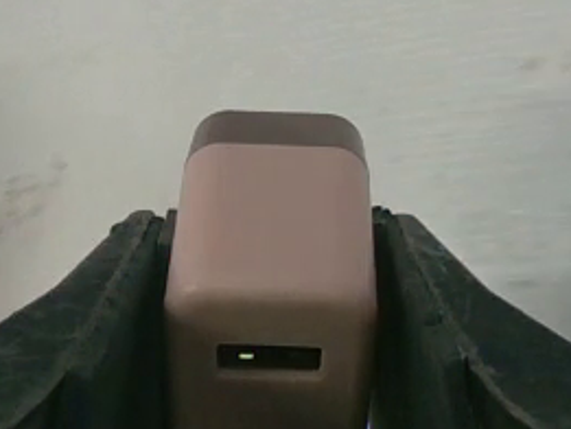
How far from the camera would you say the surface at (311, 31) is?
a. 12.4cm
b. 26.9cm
b
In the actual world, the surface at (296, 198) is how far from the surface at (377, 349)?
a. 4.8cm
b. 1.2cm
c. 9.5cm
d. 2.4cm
d
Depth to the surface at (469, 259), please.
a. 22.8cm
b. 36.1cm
a
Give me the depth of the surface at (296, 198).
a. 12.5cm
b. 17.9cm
a
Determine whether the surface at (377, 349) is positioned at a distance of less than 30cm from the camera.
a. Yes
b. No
a
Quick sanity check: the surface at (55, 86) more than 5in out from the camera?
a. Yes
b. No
a
